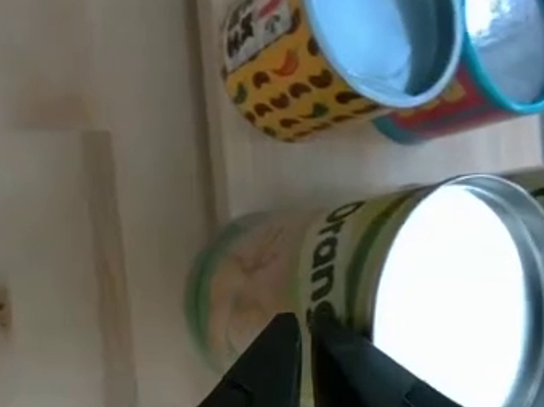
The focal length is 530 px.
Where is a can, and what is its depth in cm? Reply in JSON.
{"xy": [342, 37], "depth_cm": 15.4}
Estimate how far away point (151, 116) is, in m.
0.226
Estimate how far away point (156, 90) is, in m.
0.228
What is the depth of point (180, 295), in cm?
23.1
